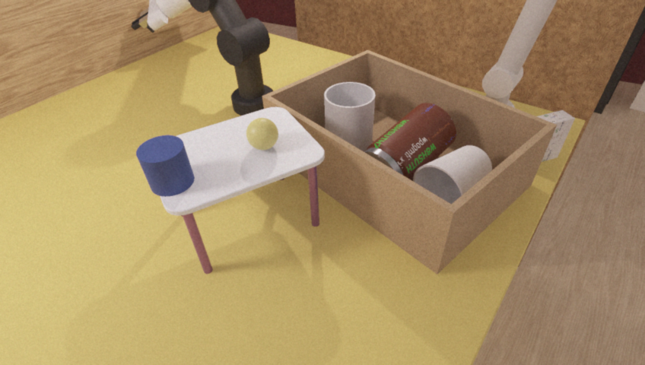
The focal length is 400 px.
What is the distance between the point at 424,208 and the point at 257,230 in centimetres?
25.7

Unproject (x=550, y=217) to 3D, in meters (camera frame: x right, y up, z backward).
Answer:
(1.009, -0.157, -1.769)

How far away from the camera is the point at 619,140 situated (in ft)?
7.132

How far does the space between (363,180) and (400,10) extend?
92.5 centimetres

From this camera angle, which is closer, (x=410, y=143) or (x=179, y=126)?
(x=410, y=143)

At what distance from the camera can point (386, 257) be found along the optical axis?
0.566 m

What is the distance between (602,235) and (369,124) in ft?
4.948

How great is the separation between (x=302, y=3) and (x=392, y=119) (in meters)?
0.902

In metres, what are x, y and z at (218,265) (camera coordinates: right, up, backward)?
(-0.147, -0.117, -0.565)

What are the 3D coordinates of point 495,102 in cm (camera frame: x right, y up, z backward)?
(27.7, 12.8, -63.9)

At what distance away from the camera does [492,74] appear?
73.7 cm

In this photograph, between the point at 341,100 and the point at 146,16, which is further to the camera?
the point at 146,16

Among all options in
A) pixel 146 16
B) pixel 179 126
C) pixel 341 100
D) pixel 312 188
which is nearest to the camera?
pixel 312 188

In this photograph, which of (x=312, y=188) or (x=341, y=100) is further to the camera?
(x=341, y=100)

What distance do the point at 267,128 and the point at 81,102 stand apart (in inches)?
25.52

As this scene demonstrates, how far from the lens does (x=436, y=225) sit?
1.621 feet

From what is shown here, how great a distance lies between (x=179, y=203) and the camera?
468 millimetres

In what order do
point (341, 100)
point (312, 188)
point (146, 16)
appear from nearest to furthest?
point (312, 188) < point (341, 100) < point (146, 16)

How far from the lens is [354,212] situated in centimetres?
62.8

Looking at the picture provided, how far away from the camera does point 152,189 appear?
18.81 inches

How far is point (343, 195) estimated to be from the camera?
630 millimetres

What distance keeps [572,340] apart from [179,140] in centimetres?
146.4

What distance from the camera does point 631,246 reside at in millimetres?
1637
